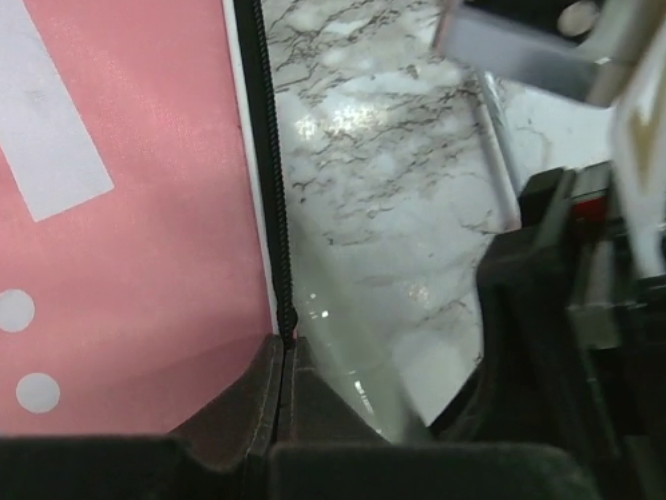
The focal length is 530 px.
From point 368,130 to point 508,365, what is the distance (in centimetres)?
15.6

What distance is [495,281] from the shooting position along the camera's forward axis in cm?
10.4

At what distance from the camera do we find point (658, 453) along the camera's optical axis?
10.0cm

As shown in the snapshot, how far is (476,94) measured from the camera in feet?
0.878

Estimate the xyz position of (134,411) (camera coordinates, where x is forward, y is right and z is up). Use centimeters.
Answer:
(18.1, -7.1, -5.8)

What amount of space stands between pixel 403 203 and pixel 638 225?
0.512ft

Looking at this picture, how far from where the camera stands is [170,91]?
19.0cm

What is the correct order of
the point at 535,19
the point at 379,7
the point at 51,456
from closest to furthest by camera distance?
the point at 51,456, the point at 535,19, the point at 379,7

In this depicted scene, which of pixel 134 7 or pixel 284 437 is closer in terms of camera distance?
pixel 284 437

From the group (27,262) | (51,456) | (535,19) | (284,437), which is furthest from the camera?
(27,262)

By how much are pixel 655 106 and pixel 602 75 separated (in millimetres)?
11

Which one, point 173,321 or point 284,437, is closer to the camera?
point 284,437

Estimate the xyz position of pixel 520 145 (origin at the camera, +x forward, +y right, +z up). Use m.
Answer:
(0.280, 0.097, 0.054)

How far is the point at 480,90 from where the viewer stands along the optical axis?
0.881 ft

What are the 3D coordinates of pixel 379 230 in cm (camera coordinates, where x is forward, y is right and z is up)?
(25.0, 2.2, 0.9)

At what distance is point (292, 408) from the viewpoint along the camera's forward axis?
0.091 m

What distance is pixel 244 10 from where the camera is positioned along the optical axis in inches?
7.74

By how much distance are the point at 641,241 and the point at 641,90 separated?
0.027 m

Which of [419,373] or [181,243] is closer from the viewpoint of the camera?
[181,243]

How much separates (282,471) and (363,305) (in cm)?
21.8

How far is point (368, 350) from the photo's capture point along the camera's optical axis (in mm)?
249

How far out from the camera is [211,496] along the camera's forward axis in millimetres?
44
